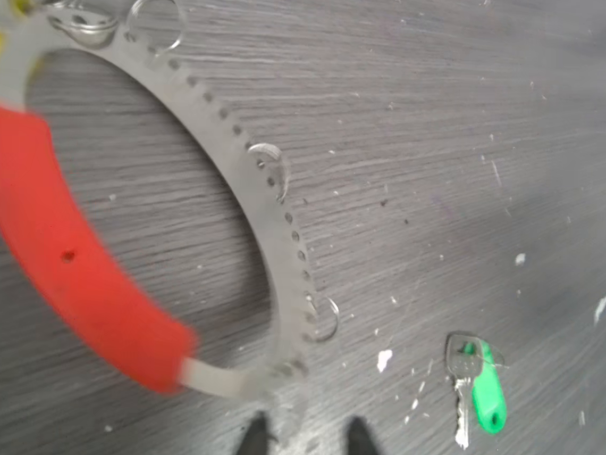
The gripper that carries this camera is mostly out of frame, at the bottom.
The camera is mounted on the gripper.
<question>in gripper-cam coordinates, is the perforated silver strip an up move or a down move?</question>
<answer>up</answer>
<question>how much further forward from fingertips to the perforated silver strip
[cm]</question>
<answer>9.0</answer>
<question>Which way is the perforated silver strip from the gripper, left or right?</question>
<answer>left</answer>
